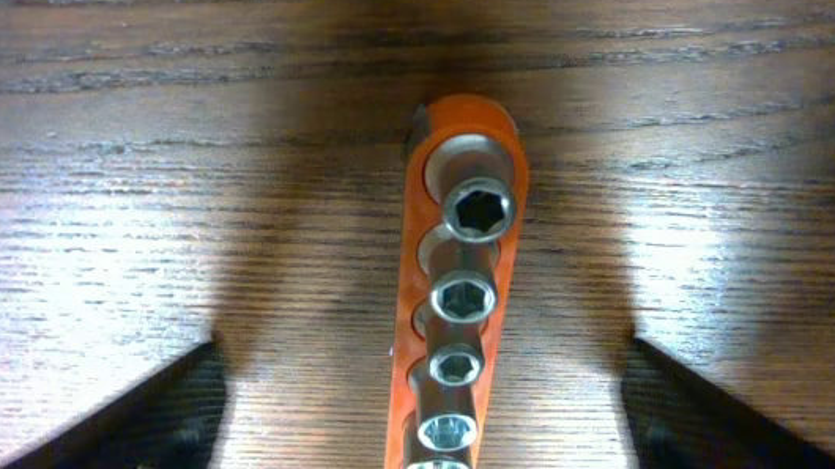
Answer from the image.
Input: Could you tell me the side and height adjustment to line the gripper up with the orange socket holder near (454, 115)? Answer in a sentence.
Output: Shift it 0.5 cm to the right and 5.1 cm up.
